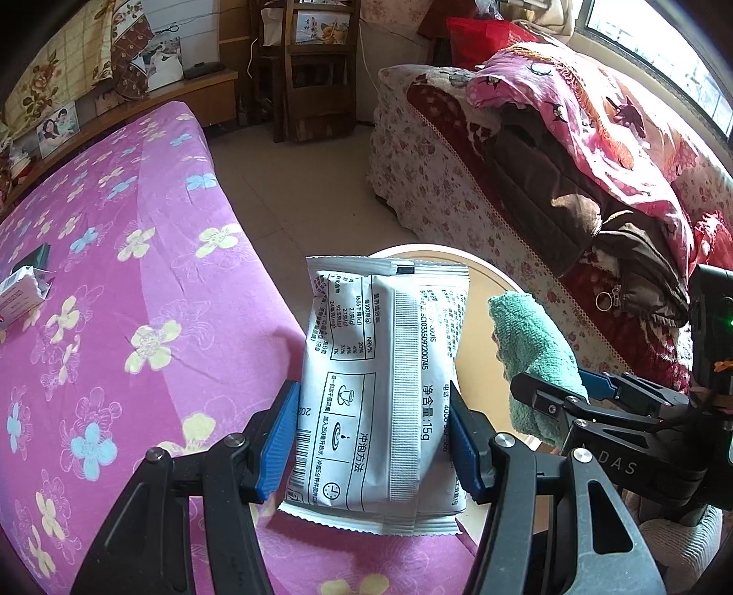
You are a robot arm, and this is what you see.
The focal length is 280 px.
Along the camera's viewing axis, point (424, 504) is 8.4 centimetres out.
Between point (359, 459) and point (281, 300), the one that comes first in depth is point (359, 459).
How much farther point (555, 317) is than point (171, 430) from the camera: 36.6 centimetres.
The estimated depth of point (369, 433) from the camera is 9.5 centimetres.
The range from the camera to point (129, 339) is 13.1 centimetres.
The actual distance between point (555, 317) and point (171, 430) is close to 60.9 centimetres.
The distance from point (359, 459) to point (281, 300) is 10.8 centimetres.
